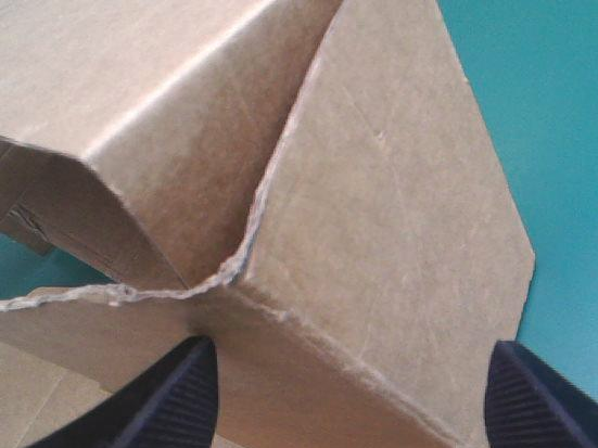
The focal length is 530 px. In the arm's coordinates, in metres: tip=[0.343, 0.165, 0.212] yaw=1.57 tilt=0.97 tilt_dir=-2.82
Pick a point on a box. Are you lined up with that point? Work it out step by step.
Box: pixel (370, 284)
Spot straight below the gripper: (406, 412)
Gap right in the image ≈ 0.003 m
Gap up in the image ≈ 0.025 m
Image right, in the arm's axes = (cos(yaw), sin(yaw)) = (cos(1.57), sin(1.57)) = (0.001, 1.000)
Image up, in the arm's axes = (-sin(yaw), cos(yaw)) = (-1.000, 0.001)
Move = gap right · image right + gap up · image up = 0.003 · (0.001, 1.000) + 0.025 · (-1.000, 0.001) = (-0.025, 0.003) m
Goal = tip + move = (0.343, 0.165) + (-0.025, 0.003) = (0.318, 0.168) m
Length of the move = √((-0.025)² + 0.003²) = 0.025 m
Lined up (within 0.02 m)? 0.025 ≥ 0.02, so no
